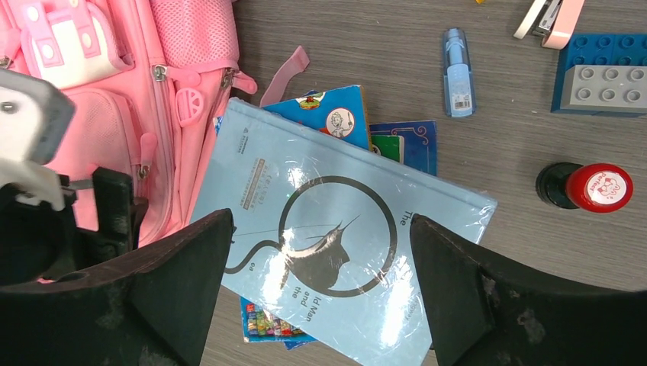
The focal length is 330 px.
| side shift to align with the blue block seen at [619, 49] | right by 9.6 in |
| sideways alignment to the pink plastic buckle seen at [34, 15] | left by 10.5 in |
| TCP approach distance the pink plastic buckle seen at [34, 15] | 9.1 in |
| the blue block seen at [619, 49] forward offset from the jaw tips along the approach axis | 6.9 in |
